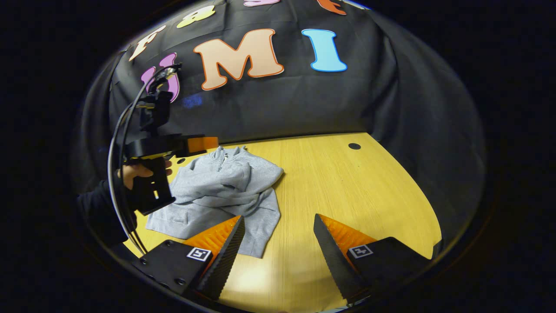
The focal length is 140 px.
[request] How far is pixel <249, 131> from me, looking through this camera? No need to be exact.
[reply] Approximately 64 centimeters.
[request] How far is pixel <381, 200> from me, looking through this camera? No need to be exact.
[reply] Approximately 28 centimeters.
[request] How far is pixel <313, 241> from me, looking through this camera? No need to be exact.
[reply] Approximately 24 centimeters.
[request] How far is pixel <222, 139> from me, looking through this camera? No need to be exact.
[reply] Approximately 67 centimeters.
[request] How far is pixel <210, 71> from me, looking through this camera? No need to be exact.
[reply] Approximately 44 centimeters.
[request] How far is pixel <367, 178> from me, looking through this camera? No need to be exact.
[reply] Approximately 36 centimeters.
